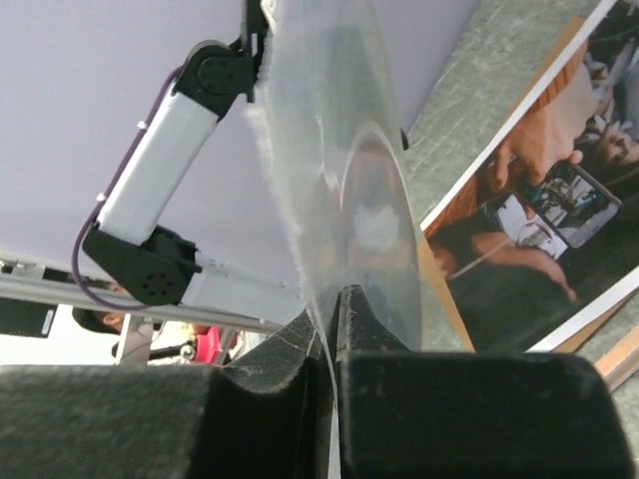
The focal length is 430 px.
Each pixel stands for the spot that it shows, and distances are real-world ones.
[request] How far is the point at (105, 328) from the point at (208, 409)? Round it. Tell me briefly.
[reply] approx 2.06 m
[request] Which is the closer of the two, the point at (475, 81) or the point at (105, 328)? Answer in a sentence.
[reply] I'd say the point at (475, 81).
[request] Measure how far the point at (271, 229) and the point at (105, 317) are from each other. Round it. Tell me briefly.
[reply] Looks like 1.25 m.
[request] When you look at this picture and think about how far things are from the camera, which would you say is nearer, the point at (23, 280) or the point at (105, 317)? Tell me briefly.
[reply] Closer: the point at (23, 280)
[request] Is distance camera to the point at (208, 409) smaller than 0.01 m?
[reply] no
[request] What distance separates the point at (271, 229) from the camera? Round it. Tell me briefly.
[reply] Looks like 0.92 m.
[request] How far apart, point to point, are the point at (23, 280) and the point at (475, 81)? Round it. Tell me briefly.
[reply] ~0.91 m
